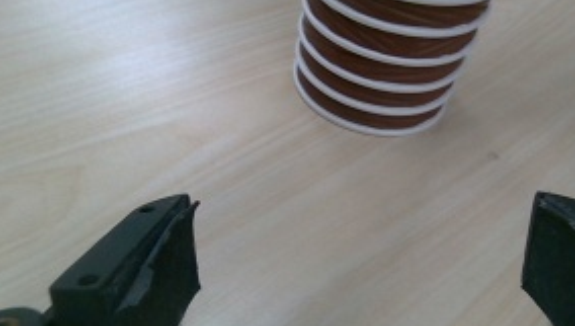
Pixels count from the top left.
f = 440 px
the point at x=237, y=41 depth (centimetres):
26.8
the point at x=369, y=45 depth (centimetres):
19.1
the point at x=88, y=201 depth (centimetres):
18.3
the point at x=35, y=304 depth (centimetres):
15.2
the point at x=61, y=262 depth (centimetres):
16.4
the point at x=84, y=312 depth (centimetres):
6.5
